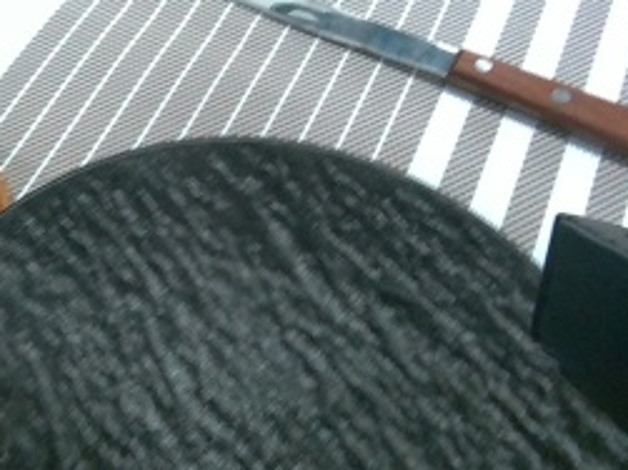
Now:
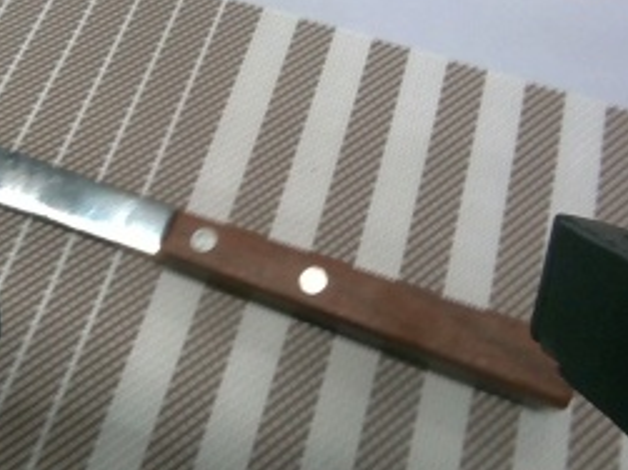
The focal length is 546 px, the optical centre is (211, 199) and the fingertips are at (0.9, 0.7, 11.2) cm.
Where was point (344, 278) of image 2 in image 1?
[583, 96]
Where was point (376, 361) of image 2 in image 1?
[600, 152]
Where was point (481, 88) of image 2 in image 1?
out of view
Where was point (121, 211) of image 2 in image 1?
[418, 48]
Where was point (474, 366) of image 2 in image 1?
out of view
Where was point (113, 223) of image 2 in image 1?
[413, 55]
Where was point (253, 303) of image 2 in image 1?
[510, 110]
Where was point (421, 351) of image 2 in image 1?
out of view
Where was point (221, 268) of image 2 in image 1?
[496, 84]
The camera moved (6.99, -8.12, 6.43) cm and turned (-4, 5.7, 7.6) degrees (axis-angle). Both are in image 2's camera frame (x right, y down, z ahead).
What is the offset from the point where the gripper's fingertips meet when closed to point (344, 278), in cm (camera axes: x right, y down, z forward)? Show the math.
In image 1: (583, 96)
Lens distortion: small
With the camera's turn undone = (583, 96) rotated by (4, -5.7, -7.6) degrees = (496, 20)
Shift in y = 20 - 278 = -258 px
Pixels from centre = 20 - 199 = -179 px
Depth = (focal length * move down - pixels from centre * move ahead) / shift = (546 * (-8.12) - (-179) * 6.43) / (-258) = (-4433.52 - (-1150.97)) / (-258) = -3282.55 / (-258) = 12.7 cm
Right of the camera = (x - centre x) * depth / focal length = (344 - 211) * 12.7 / 546 = 3.1 cm
Down from the camera = (y - centre y) * depth / focal length = (278 - 199) * 12.7 / 546 = 1.8 cm
From the fingertips = (right, down, depth) - fingertips = (3.1, 1.8, 12.7) - (0.9, 0.7, 11.2) = (2.2, 1.1, 1.5) cm
Between the fingers? maybe
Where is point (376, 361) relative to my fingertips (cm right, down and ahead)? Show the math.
In image 1: (600, 152)
Lens distortion: small
With the camera's turn undone = (600, 152) rotated by (4, -5.7, -7.6) degrees = (516, 72)
Shift in y = 72 - 361 = -289 px
Pixels from centre = 72 - 199 = -127 px
Depth = (focal length * move down - pixels from centre * move ahead) / shift = (546 * (-8.12) - (-127) * 6.43) / (-289) = (-4433.52 - (-816.61)) / (-289) = -3616.91 / (-289) = 12.5 cm
Right of the camera = (x - centre x) * depth / focal length = (376 - 211) * 12.5 / 546 = 3.8 cm
Down from the camera = (y - centre y) * depth / focal length = (361 - 199) * 12.5 / 546 = 3.7 cm
From the fingertips = (right, down, depth) - fingertips = (3.8, 3.7, 12.5) - (0.9, 0.7, 11.2) = (2.9, 3.0, 1.3) cm
Between the fingers? no
